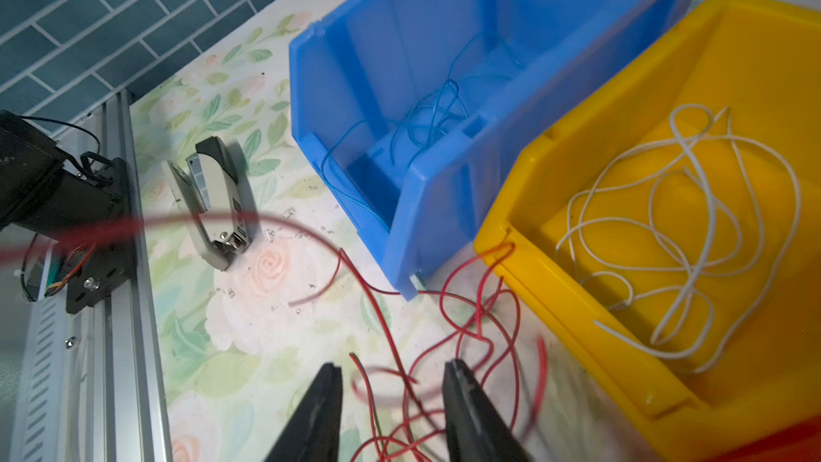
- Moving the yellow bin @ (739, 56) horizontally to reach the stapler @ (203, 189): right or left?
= left
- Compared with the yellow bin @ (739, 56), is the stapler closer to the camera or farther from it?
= farther
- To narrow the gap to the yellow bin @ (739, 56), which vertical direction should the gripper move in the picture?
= up
